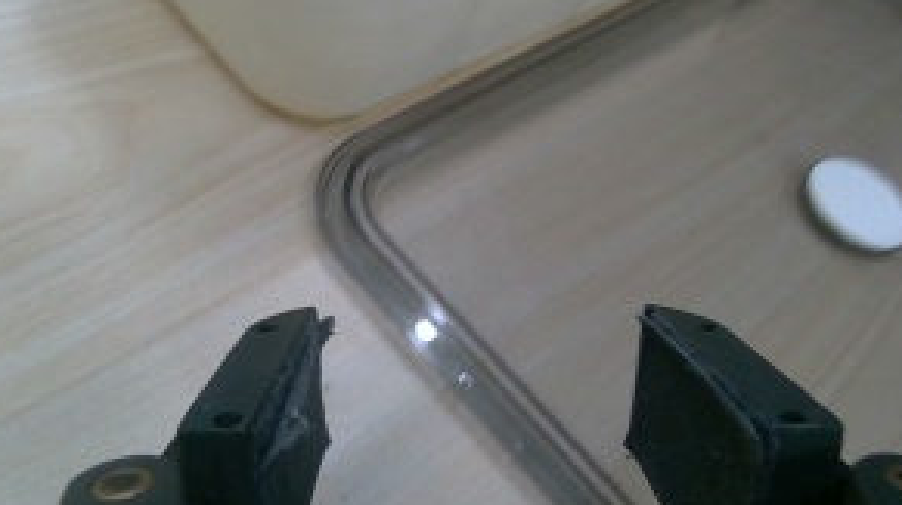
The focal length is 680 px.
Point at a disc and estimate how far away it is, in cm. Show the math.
Location: (857, 206)
Endpoints: (815, 164), (898, 247)
Span in the image = sqrt((898 - 815)**2 + (247 - 164)**2) = 117 px
True span ~ 3.6 cm
Depth = focal length * true span / span in the image = 680 * 3.6 / 117 = 20.9 cm
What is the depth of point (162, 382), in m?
0.14
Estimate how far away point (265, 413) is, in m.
0.07
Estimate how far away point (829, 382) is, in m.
0.18
